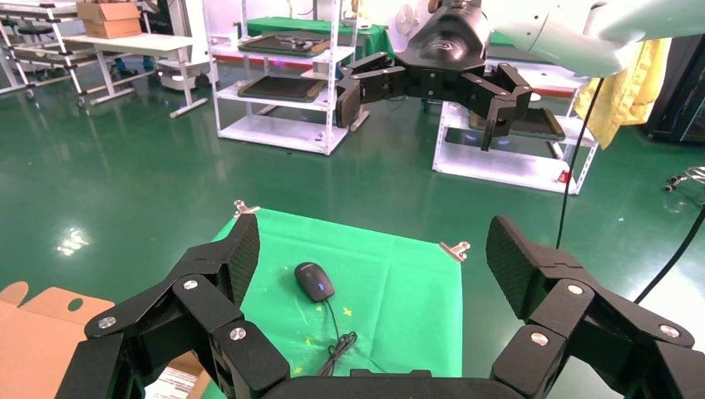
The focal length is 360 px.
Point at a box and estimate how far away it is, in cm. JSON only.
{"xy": [110, 18], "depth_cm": 275.2}
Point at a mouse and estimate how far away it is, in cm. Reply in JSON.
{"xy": [312, 278], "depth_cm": 72.8}
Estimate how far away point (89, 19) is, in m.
2.757
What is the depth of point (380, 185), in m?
2.351
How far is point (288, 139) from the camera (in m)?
2.787
